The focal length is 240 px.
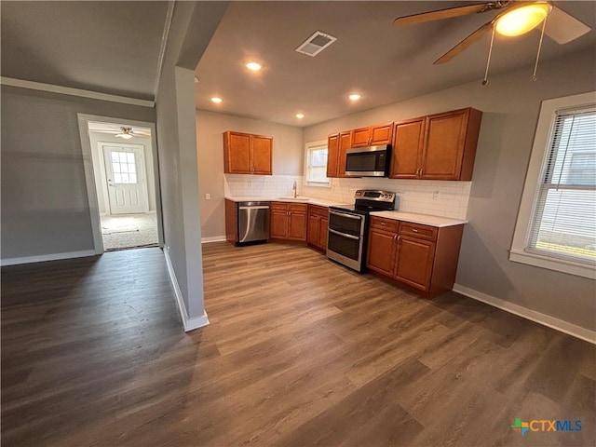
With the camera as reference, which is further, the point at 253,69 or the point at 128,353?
the point at 253,69

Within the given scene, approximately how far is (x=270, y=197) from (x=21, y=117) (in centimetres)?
385

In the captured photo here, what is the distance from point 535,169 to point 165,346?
3801 millimetres

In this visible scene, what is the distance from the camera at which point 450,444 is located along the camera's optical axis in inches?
51.5

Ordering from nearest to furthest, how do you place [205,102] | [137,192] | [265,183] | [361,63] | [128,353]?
[128,353] → [361,63] → [205,102] → [265,183] → [137,192]

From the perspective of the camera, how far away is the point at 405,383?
1688 mm

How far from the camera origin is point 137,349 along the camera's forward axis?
6.28 ft

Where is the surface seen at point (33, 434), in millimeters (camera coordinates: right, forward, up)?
(-1391, 1276, -1111)

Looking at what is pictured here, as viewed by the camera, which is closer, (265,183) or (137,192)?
(265,183)

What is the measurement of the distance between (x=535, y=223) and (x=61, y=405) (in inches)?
163

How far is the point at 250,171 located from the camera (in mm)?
4895

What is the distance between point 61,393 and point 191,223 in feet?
4.36

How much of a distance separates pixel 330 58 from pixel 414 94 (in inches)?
62.3

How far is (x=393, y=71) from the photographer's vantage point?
2.59 metres

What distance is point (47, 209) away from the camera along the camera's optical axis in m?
3.63

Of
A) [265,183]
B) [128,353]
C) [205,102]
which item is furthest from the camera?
[265,183]

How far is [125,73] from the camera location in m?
2.96

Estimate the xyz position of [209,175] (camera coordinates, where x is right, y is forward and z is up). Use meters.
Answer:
(-1.76, 4.80, 0.95)

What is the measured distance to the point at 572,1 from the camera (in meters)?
1.56

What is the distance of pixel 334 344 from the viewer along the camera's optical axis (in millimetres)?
2061

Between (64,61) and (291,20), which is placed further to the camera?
(64,61)

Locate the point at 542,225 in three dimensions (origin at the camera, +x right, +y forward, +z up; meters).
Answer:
(2.48, 2.46, -0.02)

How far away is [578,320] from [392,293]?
5.33 feet
